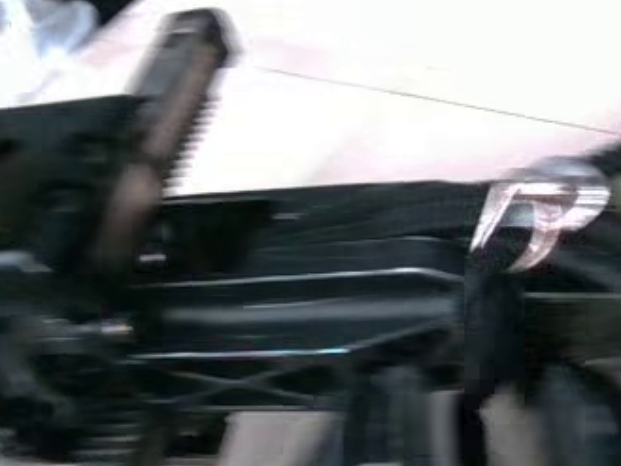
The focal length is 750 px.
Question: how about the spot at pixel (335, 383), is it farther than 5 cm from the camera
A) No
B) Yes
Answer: B

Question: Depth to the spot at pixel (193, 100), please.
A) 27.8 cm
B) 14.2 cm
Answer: B

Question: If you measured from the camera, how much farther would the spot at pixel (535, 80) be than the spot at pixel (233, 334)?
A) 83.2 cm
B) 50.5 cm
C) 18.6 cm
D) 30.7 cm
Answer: C

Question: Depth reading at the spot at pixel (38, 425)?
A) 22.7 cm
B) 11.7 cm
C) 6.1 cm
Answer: B

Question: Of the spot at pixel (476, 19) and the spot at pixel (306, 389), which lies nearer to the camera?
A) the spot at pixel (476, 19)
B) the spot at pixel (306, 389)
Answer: B

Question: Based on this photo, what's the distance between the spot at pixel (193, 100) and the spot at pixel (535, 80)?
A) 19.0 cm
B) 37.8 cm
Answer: A

